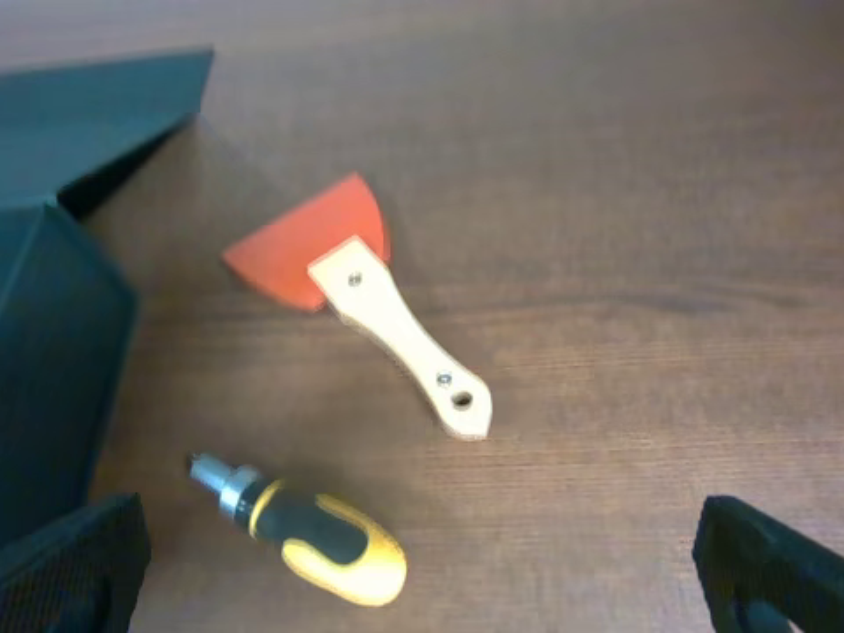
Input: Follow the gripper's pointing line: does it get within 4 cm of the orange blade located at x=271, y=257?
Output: No
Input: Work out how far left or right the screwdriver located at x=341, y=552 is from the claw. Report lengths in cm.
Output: From here, 3.0 cm to the left.
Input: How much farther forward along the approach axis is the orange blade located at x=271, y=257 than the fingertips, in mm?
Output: 239 mm or so.
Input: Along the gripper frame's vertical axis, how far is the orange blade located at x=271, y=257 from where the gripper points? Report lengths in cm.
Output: Move 3.5 cm down.
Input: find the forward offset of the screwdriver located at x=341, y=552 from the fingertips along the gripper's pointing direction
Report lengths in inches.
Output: That'd be 3.4 in.
